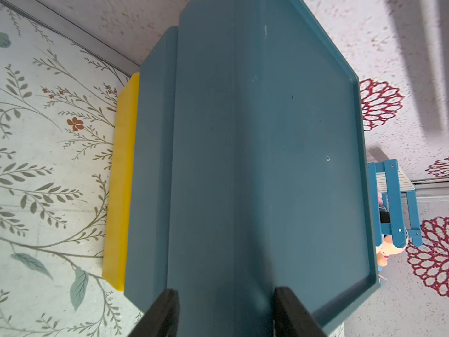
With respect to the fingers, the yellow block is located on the left.
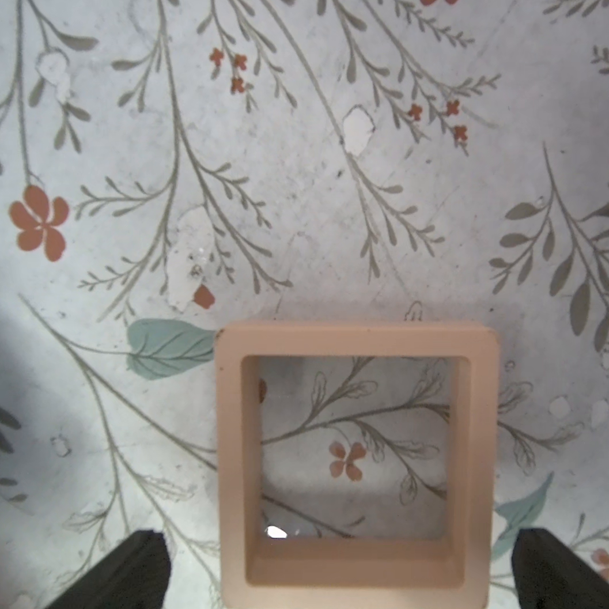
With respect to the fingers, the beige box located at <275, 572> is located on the left.
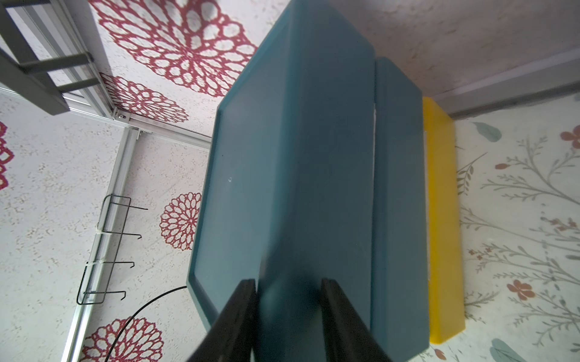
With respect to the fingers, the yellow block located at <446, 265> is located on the right.
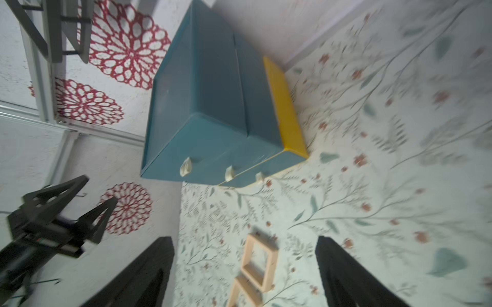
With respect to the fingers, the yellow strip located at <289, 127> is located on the right.
